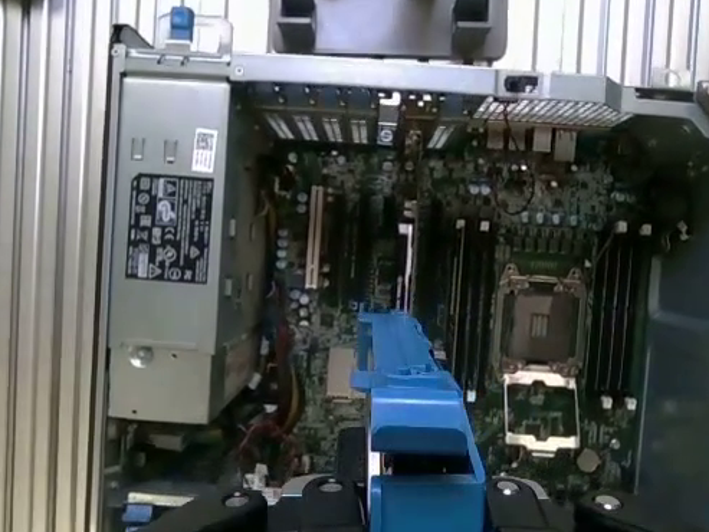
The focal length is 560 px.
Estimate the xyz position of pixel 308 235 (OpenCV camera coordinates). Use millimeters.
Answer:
(-39, -26, 480)

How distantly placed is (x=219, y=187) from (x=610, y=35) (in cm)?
38.2

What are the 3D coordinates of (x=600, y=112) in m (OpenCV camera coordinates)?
(0.162, -0.101, 0.368)

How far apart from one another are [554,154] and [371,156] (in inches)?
5.87

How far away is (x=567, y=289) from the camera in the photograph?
475mm

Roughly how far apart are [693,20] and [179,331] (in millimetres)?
508

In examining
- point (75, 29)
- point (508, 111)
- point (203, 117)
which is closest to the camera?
point (203, 117)

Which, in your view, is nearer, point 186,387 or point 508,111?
point 186,387

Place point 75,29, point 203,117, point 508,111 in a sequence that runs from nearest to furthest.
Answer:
point 203,117 < point 508,111 < point 75,29

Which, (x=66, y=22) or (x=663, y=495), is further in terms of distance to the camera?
(x=66, y=22)

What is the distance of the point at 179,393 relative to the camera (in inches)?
13.50

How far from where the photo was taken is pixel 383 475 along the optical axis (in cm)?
10.5

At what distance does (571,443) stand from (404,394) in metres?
0.395

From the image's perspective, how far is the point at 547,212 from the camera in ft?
1.567

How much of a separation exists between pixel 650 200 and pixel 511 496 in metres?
0.441

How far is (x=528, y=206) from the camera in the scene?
47.7cm

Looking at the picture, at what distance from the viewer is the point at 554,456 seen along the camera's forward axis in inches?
18.91

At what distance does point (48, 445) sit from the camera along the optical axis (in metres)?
0.517

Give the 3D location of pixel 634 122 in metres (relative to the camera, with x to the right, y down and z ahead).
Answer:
(0.198, -0.101, 0.393)

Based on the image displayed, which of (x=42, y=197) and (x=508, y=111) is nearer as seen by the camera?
(x=508, y=111)

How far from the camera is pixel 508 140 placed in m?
0.467

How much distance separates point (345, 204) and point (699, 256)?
0.904 ft

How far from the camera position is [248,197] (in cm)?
40.5
